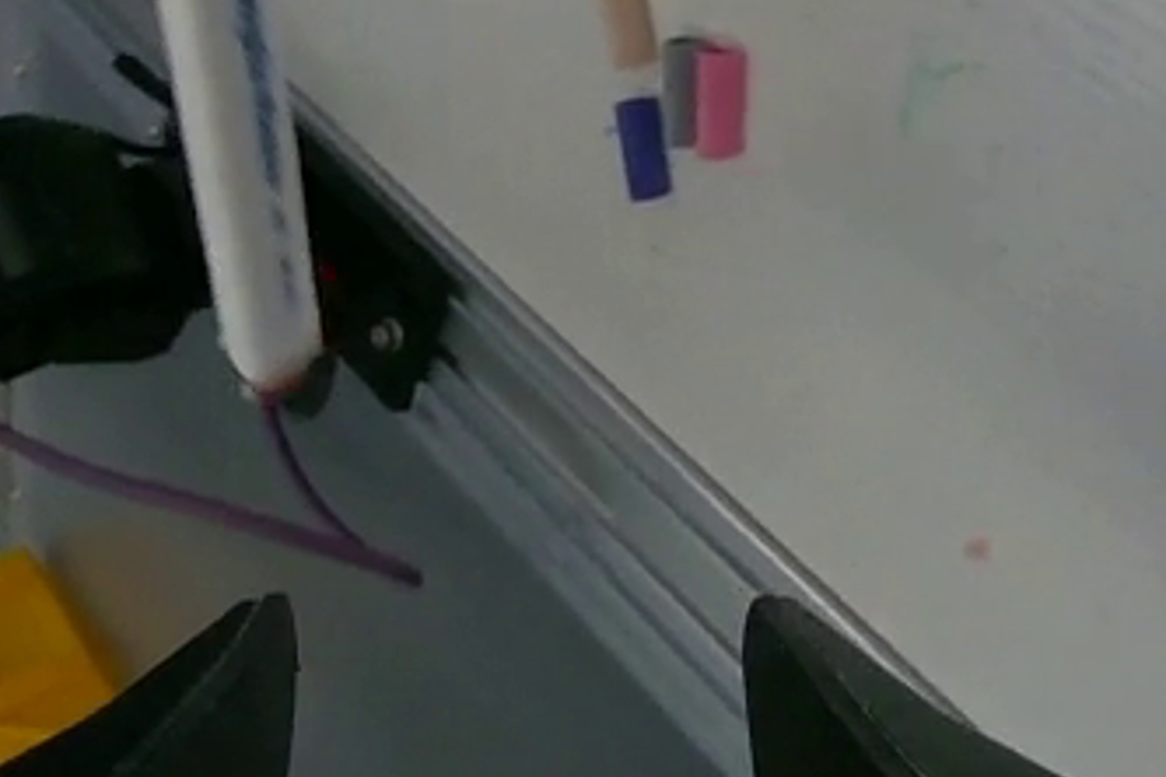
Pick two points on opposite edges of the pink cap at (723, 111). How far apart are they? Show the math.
Physical size ≈ 3.2 cm
Opposite edges: (723, 43), (723, 159)
Apparent size = 159 - 43 = 116 px
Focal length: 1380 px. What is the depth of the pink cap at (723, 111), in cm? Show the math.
Depth = focal length * physical size / apparent size = 1380 * 3.2 / 116 = 38.1 cm
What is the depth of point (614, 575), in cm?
48.2
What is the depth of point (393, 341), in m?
0.53
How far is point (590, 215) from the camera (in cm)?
44.9
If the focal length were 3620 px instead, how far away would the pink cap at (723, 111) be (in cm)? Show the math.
Depth = focal length * physical size / apparent size = 3620 * 3.2 / 116 = 99.9 cm
